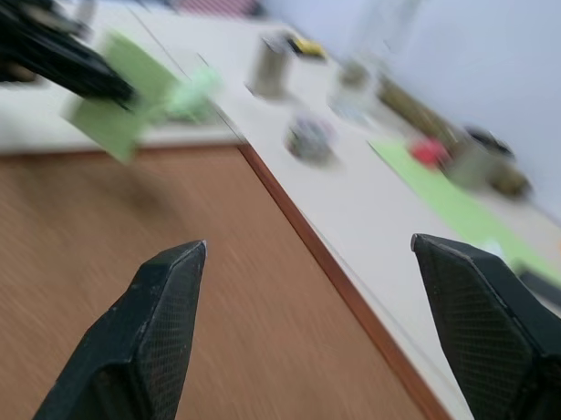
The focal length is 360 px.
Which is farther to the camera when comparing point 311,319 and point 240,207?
point 240,207

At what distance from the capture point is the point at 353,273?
13.30 inches

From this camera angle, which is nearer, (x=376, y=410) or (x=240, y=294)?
(x=376, y=410)

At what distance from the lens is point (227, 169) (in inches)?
15.25

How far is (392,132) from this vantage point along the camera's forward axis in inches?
23.80

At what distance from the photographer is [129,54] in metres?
0.252

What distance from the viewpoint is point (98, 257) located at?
26.2cm

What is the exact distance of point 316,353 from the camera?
25.5 centimetres

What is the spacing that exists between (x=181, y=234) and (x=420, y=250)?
235mm

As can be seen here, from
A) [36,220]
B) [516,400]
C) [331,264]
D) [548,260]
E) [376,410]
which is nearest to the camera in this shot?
[516,400]

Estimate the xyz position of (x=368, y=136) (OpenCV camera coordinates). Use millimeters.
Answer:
(140, -117, 569)

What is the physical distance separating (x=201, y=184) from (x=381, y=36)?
431mm

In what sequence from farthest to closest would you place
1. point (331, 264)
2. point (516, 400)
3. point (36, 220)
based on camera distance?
point (331, 264) → point (36, 220) → point (516, 400)

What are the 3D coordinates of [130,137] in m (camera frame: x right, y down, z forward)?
(-0.112, -0.055, 0.268)

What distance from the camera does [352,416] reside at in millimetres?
230

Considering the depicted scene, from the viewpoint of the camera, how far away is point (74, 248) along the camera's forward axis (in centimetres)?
26.1

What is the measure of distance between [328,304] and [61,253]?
206 mm

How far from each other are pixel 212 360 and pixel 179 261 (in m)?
0.174

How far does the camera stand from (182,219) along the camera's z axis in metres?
0.314

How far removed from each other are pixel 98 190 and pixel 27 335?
13.6cm

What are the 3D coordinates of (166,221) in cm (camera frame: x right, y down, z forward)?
(-9.7, 1.0, 30.6)

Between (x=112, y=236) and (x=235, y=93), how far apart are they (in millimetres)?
339

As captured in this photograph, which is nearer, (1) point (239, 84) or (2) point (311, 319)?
(2) point (311, 319)
